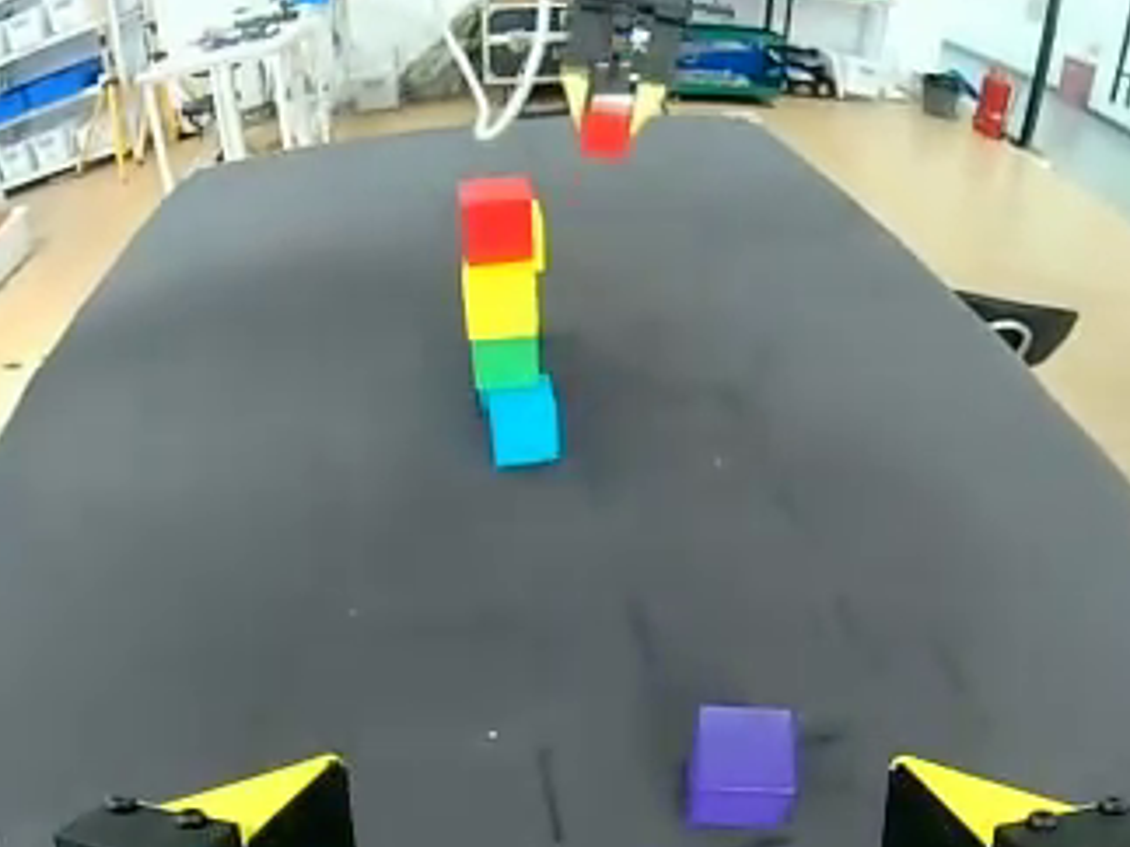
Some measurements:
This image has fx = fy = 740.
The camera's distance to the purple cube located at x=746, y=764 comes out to 20.8 cm.
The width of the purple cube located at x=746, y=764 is 3.3 cm.
